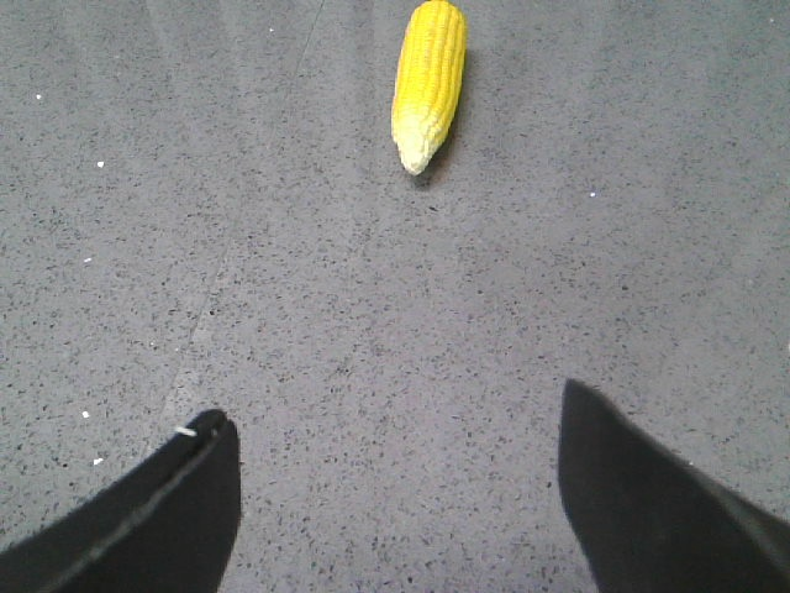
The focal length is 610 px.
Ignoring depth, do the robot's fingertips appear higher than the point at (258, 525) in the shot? yes
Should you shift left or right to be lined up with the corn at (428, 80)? right
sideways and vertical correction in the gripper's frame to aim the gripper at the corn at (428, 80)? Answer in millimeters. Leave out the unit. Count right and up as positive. 20, 54
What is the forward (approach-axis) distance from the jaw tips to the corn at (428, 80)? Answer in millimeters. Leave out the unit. 338
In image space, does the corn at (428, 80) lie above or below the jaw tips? above
